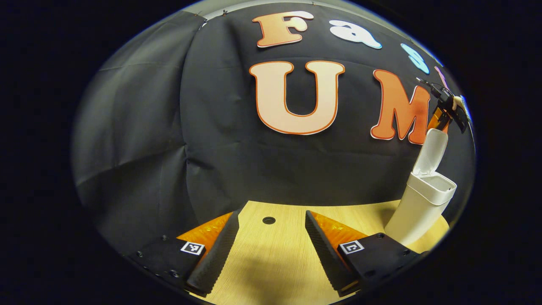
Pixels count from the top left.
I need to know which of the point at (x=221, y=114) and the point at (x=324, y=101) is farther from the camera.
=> the point at (x=221, y=114)
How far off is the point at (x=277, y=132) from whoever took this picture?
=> 50.9 centimetres
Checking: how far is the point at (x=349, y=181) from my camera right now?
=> 51.4 centimetres
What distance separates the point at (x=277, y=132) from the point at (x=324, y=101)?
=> 21.9 centimetres
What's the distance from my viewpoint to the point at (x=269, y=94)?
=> 45.7 centimetres
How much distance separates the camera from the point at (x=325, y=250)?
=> 7.3 centimetres
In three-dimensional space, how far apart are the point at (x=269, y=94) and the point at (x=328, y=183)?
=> 48.5 centimetres
